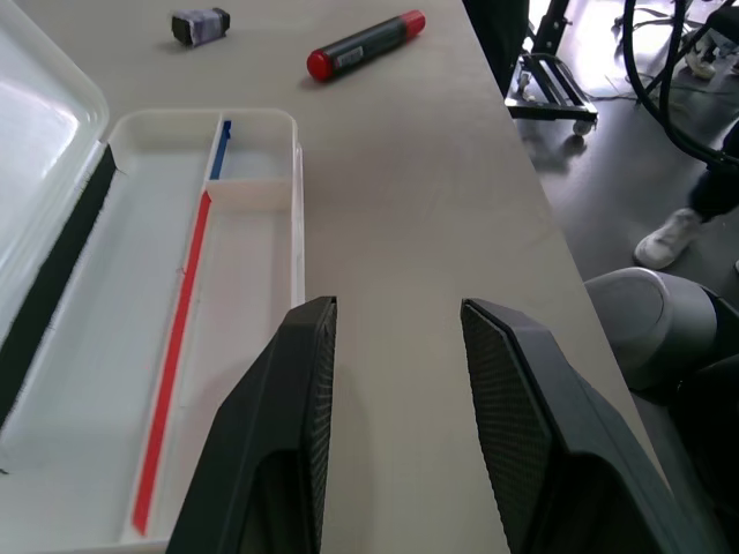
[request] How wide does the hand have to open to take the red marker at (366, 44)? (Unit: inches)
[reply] 0.8 in
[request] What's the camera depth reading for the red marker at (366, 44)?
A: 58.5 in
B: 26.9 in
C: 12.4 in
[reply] C: 12.4 in
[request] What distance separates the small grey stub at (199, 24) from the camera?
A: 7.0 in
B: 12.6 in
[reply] B: 12.6 in
